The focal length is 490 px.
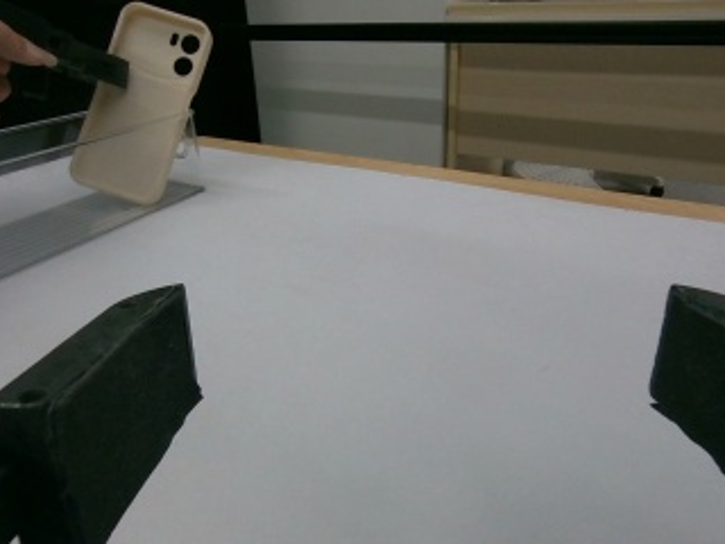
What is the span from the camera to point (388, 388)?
22.8 centimetres

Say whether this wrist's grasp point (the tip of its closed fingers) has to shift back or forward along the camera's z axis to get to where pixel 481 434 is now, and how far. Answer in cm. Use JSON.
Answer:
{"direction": "forward", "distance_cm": 9.0}

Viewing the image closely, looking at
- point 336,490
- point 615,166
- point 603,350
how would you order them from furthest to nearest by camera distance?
point 615,166 → point 603,350 → point 336,490

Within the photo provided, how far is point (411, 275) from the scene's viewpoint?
0.315 m

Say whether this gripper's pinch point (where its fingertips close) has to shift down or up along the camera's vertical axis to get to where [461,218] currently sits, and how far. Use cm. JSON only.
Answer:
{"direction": "up", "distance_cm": 4.8}

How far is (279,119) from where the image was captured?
1.822 metres

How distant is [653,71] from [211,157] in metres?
1.137

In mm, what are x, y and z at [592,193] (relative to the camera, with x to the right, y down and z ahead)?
(224, -76, 472)

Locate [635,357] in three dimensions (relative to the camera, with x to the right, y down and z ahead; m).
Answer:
(0.134, 0.042, 0.236)

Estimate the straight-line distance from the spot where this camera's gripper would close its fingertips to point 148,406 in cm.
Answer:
5.9

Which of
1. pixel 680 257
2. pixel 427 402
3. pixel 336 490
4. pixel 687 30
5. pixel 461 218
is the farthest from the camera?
pixel 687 30

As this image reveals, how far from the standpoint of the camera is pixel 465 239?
35.5cm

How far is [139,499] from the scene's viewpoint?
184mm

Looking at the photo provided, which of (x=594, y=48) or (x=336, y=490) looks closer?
(x=336, y=490)

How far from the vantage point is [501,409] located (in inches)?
8.39

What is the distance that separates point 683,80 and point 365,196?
3.695 feet

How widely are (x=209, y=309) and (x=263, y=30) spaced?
49.80 inches

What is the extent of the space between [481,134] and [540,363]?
4.482 ft

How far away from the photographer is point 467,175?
0.533m

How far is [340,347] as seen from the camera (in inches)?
10.04

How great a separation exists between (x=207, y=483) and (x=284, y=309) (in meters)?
0.117

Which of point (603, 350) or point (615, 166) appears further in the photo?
point (615, 166)

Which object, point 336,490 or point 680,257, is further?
point 680,257

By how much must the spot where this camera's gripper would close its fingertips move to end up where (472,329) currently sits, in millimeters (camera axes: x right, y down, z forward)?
(47, 25, 151)

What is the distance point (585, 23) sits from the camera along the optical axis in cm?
94.5

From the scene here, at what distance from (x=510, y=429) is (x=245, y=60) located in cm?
157.2

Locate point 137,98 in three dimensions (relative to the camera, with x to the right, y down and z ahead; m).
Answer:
(-0.199, -0.154, 0.440)
